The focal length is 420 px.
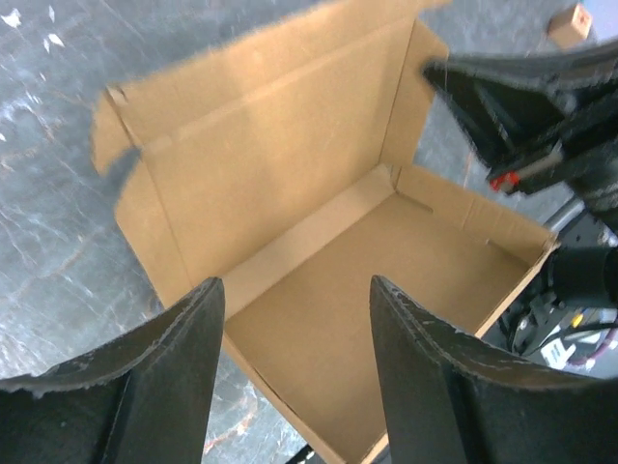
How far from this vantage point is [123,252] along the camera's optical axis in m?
0.27

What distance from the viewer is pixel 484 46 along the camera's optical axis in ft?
1.46

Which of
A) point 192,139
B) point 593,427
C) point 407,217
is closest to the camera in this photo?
point 593,427

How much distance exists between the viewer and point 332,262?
313mm

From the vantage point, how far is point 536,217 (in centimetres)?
45.1

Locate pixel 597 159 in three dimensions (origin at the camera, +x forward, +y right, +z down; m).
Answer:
(0.214, 0.147, -0.037)

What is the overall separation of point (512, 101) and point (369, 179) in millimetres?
129

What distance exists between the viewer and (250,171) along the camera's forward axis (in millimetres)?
235

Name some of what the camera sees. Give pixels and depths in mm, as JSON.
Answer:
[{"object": "box", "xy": [349, 318], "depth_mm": 279}]

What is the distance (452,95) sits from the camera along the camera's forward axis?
0.27 m

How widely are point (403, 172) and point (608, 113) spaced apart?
6.19 inches

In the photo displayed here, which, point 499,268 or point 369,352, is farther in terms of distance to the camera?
point 499,268

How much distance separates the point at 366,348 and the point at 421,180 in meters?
0.15

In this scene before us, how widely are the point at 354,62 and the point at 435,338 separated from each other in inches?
7.60

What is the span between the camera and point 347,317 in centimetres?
28.0

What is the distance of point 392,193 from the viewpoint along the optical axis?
1.176 feet

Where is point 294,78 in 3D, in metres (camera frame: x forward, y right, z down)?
(0.212, -0.007, -0.078)

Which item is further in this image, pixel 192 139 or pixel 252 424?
pixel 252 424
